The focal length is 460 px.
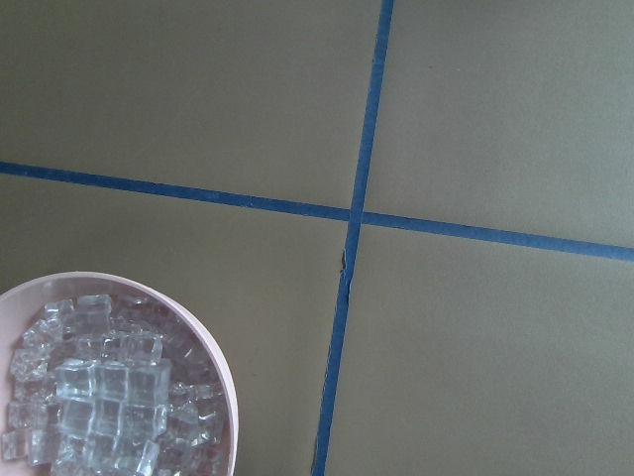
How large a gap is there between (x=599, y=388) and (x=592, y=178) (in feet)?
0.542

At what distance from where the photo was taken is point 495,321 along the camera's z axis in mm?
364

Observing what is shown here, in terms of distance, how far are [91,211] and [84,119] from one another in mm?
82

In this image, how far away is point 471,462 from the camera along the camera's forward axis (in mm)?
357

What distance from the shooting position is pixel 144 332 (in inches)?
13.03

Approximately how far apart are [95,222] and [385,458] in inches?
12.17

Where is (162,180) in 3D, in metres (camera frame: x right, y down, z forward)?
(-0.133, -0.047, 0.391)

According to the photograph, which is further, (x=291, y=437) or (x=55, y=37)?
(x=55, y=37)

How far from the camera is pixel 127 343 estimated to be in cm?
32.9

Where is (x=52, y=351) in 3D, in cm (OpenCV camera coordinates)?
(-19.4, 8.4, 33.5)

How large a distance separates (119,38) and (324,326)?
12.16 inches

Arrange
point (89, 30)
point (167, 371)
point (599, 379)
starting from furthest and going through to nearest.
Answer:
point (89, 30) > point (599, 379) > point (167, 371)

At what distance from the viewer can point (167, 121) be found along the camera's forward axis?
39.5 cm

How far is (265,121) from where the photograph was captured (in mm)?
389

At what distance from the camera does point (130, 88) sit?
39.9cm

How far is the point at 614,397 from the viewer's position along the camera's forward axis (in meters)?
0.353

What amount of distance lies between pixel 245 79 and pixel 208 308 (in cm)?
19.7

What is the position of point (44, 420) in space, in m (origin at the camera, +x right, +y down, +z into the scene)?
(-0.198, 0.133, 0.329)

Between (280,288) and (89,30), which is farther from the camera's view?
(89,30)

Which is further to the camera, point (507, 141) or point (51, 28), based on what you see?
point (51, 28)

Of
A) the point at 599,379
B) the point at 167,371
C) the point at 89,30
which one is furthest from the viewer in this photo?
the point at 89,30

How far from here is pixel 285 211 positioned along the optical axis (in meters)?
0.381

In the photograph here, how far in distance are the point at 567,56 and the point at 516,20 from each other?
0.051 meters
